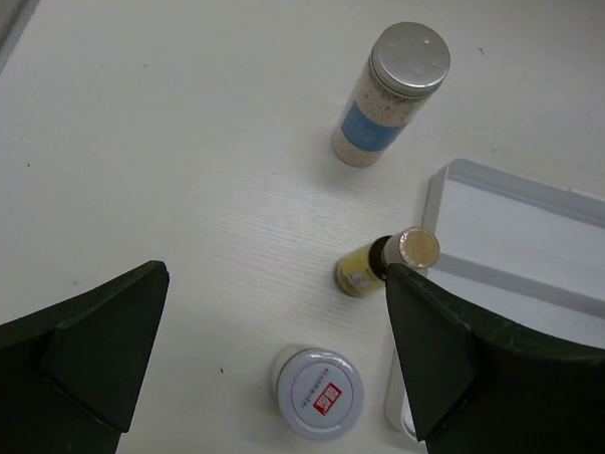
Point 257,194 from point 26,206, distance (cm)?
22.4 centimetres or so.
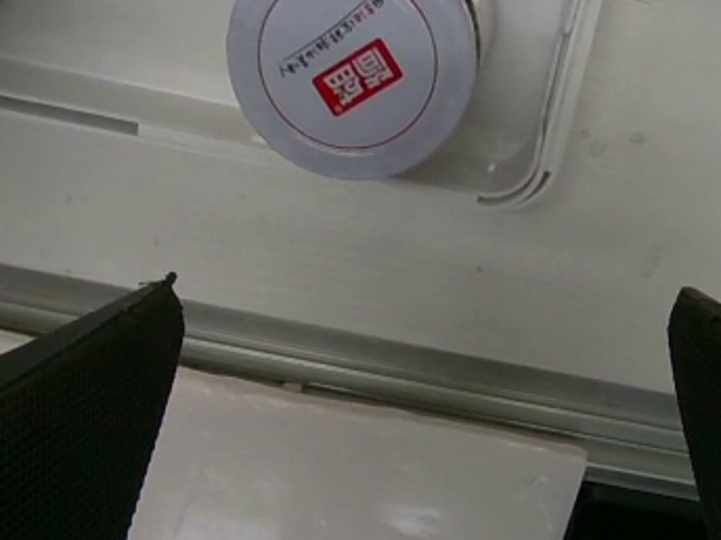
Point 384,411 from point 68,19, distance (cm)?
20.2 centimetres or so.
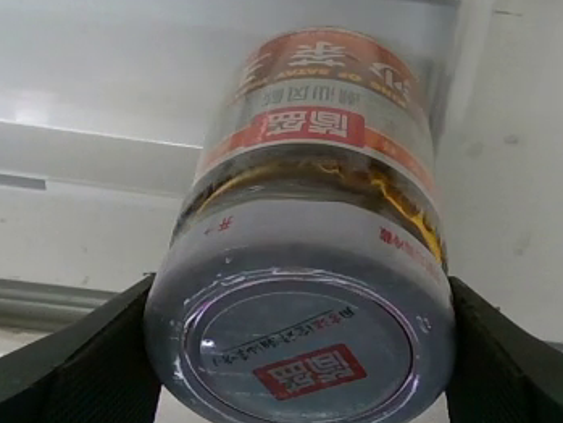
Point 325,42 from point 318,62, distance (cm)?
1.4 centimetres or so.
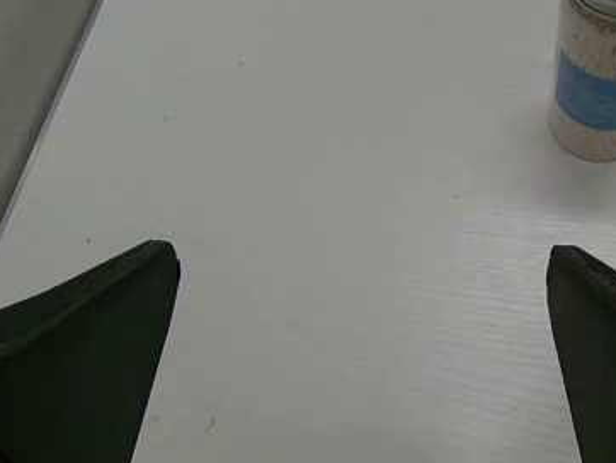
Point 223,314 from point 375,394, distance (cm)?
10.5 centimetres or so.
